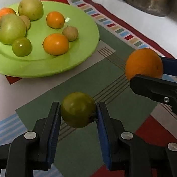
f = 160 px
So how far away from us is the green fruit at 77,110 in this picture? 0.11m.
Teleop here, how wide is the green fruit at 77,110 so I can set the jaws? 0.03m.
